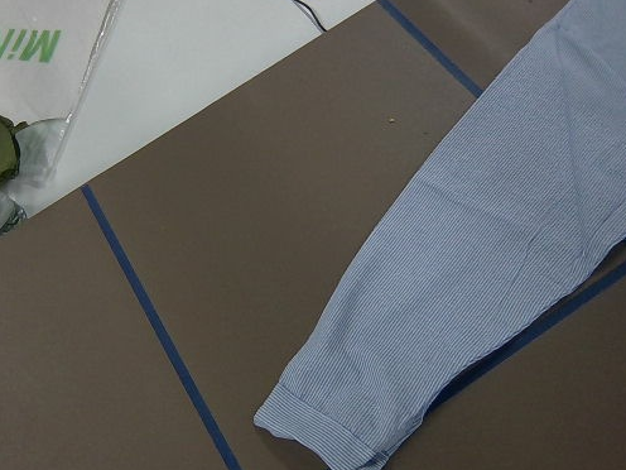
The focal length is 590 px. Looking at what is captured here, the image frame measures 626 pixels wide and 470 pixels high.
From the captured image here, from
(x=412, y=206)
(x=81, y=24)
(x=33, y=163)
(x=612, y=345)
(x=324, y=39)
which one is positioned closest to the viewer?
(x=612, y=345)

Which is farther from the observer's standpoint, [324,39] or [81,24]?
[81,24]

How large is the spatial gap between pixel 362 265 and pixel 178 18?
535 mm

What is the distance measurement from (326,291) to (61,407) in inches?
10.80

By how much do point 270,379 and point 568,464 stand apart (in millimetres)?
255

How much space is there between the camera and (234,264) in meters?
0.581

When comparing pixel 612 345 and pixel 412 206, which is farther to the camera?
pixel 412 206

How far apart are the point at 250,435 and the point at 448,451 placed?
169 mm

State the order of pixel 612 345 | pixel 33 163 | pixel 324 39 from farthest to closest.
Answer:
pixel 33 163 → pixel 324 39 → pixel 612 345

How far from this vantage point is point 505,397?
0.491 meters

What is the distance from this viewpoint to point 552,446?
1.543 feet

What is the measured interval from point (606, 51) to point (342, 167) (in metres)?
0.296

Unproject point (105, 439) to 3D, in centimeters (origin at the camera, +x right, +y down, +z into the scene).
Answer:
(-19.0, 18.7, 52.8)

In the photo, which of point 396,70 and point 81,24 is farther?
point 81,24

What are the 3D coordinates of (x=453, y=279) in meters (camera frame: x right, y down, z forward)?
(0.128, 0.041, 0.537)

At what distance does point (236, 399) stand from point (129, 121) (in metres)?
0.452

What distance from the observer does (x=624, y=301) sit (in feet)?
1.670

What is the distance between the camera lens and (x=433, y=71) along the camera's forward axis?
63.9cm

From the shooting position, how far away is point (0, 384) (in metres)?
0.566

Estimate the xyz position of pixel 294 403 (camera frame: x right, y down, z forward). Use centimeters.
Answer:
(-1.6, 14.7, 50.9)

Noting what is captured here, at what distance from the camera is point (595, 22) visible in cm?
63.1

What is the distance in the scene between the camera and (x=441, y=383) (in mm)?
491

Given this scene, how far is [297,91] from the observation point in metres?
0.656
